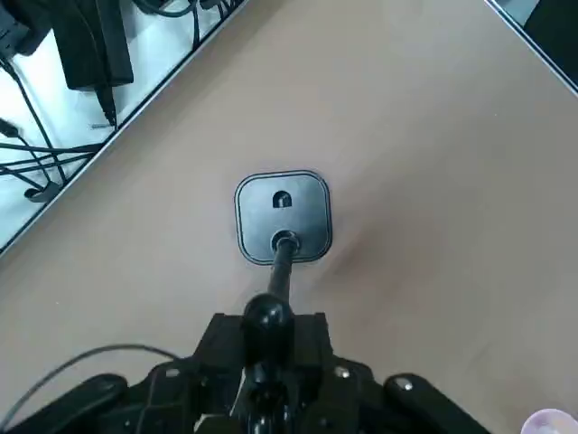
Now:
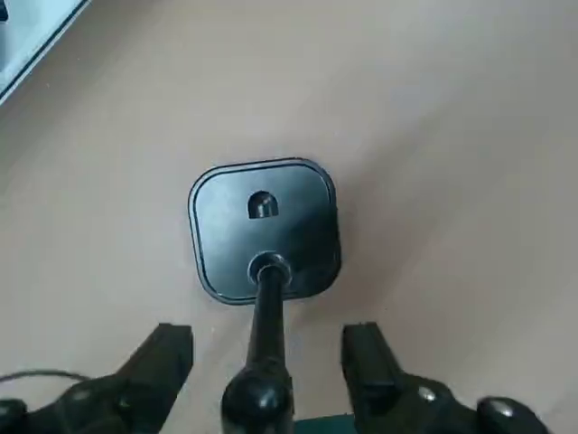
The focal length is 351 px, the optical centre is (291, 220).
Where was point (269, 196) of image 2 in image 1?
[286, 194]
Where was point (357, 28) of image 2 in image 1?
[347, 89]
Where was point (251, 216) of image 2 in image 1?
[274, 206]
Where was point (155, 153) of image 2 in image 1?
[214, 164]
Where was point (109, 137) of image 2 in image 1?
[186, 153]
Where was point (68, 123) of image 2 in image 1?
[160, 144]
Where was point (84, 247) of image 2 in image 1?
[165, 223]
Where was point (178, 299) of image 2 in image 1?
[223, 261]
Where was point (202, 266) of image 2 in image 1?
[241, 238]
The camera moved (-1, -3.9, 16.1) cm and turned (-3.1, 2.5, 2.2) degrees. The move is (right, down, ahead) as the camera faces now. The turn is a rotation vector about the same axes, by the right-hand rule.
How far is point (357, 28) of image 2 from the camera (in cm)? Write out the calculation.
Match in image 1: (347, 89)
Lens distortion: small
With the camera's turn undone = (347, 89) rotated by (3.1, -2.5, -2.2) degrees = (327, 66)
Shift in y = 66 - 28 = 38 px
Pixels from centre = 66 - 220 = -154 px
Depth = (focal length * move down - pixels from centre * move ahead) / shift = (351 * (-3.9) - (-154) * 16.1) / 38 = (-1368.9 - (-2479.4)) / 38 = 1110.5 / 38 = 29.2 cm
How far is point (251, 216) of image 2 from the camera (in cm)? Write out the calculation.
Match in image 1: (274, 206)
Lens distortion: small
With the camera's turn undone = (274, 206) rotated by (3.1, -2.5, -2.2) degrees = (258, 188)
Shift in y = 188 - 216 = -28 px
Pixels from centre = 188 - 220 = -32 px
Depth = (focal length * move down - pixels from centre * move ahead) / shift = (351 * (-3.9) - (-32) * 16.1) / (-28) = (-1368.9 - (-515.2)) / (-28) = -853.7 / (-28) = 30.5 cm
